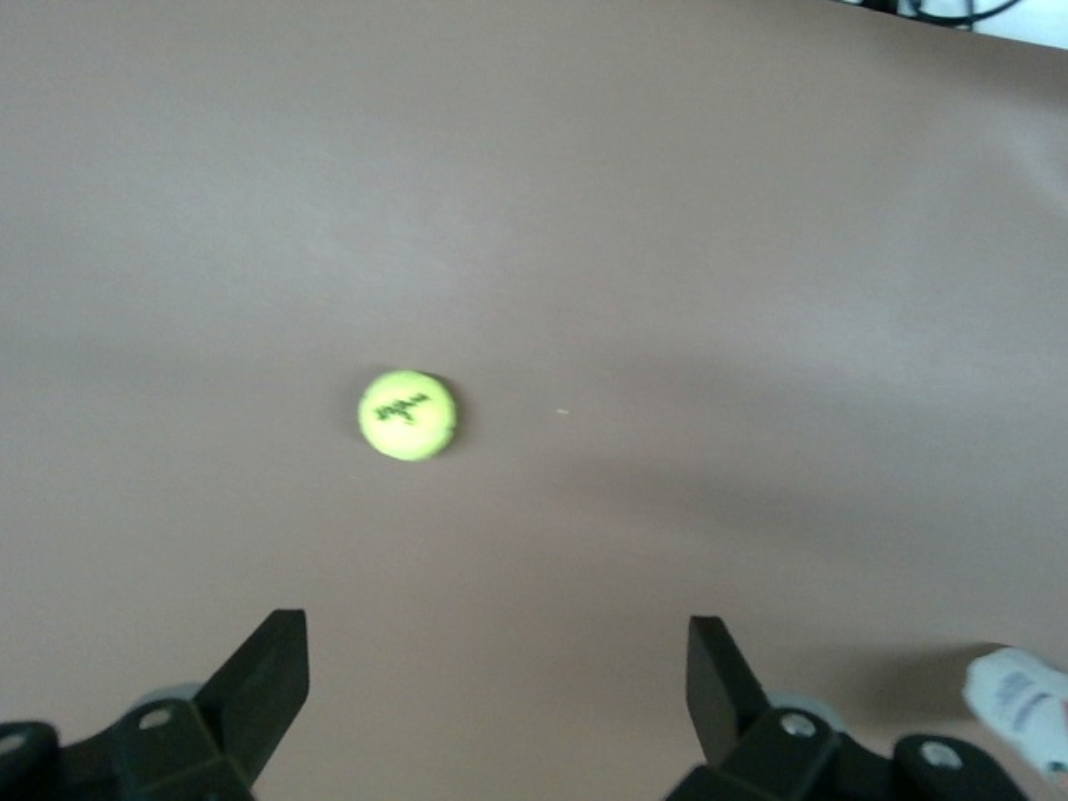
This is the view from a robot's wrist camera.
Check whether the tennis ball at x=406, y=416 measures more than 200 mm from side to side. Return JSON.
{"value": false}
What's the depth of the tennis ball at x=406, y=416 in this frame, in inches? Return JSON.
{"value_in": 18.8}
